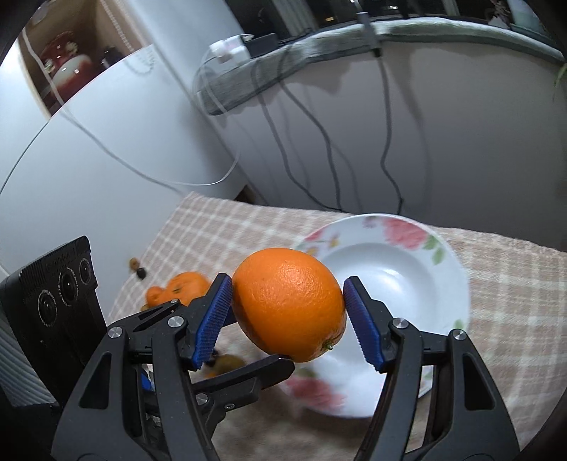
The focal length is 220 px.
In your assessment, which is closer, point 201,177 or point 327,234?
point 327,234

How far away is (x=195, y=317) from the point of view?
3.04 inches

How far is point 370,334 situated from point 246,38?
51.9cm

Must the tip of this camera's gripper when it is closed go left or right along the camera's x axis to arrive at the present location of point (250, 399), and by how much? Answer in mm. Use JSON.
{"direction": "left", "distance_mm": 17}

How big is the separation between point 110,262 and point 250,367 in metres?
0.476

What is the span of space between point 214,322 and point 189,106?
55.6 cm

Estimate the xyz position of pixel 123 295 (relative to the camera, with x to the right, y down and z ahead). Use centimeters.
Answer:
(-35.7, 15.8, 36.2)

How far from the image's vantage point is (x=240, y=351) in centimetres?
20.2

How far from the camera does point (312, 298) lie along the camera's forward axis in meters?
0.103

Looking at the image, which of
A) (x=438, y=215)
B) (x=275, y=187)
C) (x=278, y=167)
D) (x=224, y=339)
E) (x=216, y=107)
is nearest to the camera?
(x=224, y=339)

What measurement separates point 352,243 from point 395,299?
0.229 feet

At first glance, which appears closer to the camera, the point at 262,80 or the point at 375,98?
the point at 375,98

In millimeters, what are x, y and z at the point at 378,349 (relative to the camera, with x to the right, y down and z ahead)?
(34, 46, 65)

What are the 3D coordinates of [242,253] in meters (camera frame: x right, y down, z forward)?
(-0.058, 0.040, 0.292)

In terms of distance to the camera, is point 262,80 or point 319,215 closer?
point 319,215

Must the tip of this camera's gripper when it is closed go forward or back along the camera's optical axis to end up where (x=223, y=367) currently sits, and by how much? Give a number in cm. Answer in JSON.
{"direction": "forward", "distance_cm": 4.1}

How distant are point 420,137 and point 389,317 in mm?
325

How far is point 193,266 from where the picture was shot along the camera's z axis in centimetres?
32.2

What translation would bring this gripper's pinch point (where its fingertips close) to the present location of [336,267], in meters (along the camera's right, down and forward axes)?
(0.049, 0.006, 0.079)

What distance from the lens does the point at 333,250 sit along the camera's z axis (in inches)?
8.32

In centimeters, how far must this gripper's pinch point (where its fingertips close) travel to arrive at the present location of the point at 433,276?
12.5

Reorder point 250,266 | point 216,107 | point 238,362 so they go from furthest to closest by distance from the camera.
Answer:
point 216,107 > point 238,362 > point 250,266

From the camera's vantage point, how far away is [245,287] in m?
0.112

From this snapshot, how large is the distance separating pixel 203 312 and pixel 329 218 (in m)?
0.213

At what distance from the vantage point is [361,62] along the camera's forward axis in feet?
0.774

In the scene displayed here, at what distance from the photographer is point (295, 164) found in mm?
503

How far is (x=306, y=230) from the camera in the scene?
0.272 meters
